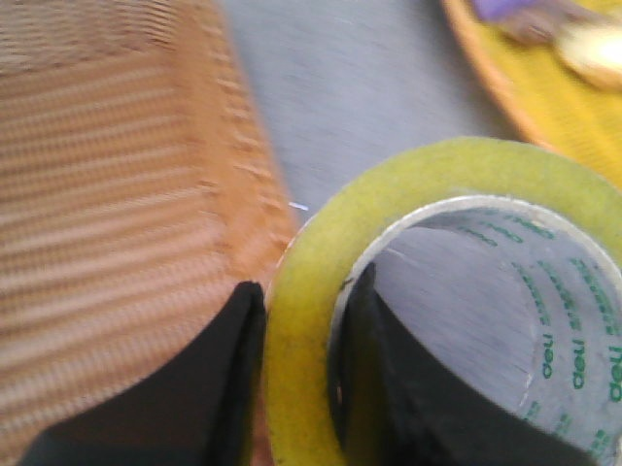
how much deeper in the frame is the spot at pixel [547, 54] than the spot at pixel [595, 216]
28.8 centimetres.
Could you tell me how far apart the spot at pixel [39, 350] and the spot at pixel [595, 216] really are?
28.5 centimetres.
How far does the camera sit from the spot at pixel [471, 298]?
30.8 centimetres.
